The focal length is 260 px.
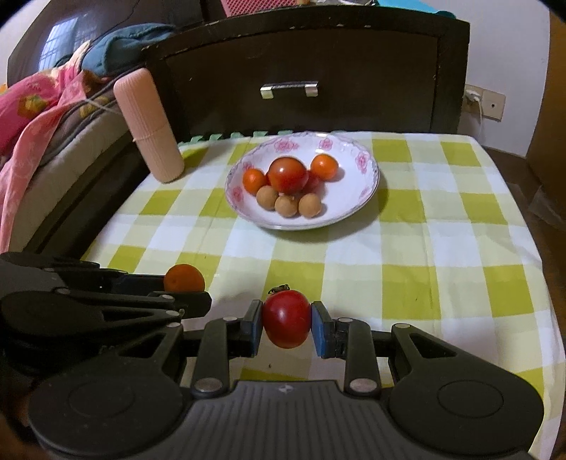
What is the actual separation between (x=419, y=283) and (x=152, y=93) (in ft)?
1.295

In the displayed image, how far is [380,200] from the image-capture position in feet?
0.959

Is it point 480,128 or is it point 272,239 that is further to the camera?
point 480,128

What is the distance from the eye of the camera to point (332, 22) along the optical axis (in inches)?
10.21

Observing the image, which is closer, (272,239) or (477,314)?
(477,314)

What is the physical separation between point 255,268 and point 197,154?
27.8 centimetres

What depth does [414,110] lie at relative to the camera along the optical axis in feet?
1.082

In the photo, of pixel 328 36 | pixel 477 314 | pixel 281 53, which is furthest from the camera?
pixel 281 53

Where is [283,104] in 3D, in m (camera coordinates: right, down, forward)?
(-0.002, -0.230, 0.386)

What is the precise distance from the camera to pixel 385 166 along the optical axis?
1.070ft

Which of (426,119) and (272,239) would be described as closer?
(272,239)

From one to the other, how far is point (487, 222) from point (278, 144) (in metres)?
0.291

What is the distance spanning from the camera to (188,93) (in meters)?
0.401

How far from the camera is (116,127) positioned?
1.178ft

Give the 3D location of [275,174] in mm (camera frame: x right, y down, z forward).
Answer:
(-10, -74, 269)

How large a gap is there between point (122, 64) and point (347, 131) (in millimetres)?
442

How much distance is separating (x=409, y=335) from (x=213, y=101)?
1.531ft

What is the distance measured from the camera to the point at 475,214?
249 millimetres

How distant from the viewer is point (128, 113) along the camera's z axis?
0.282m

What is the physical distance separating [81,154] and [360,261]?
420 millimetres

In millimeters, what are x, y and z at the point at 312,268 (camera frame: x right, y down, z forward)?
(27, 21, 254)

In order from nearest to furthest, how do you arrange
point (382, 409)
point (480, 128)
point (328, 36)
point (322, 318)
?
point (382, 409) < point (322, 318) < point (328, 36) < point (480, 128)

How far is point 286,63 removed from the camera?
1.077 feet
